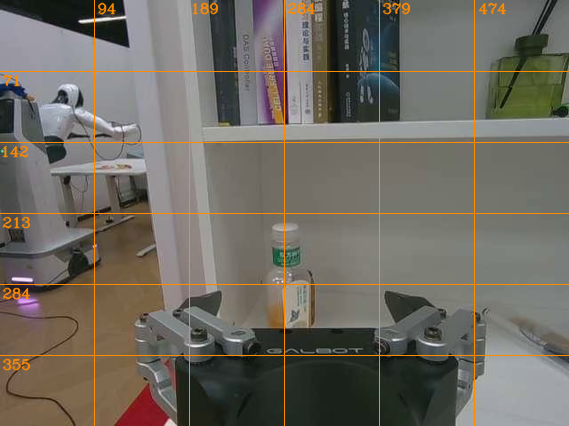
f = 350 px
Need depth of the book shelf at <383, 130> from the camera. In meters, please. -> about 0.397 m
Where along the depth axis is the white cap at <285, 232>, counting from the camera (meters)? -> about 0.492 m
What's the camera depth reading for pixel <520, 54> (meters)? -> about 0.525 m
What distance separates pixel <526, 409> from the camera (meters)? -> about 0.424 m
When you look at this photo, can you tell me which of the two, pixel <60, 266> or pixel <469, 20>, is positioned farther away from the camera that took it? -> pixel <60, 266>
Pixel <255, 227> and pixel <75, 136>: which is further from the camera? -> pixel <75, 136>
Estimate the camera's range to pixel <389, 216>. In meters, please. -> about 0.663 m
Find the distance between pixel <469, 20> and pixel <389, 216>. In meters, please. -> about 0.343 m
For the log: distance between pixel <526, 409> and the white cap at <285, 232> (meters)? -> about 0.370 m
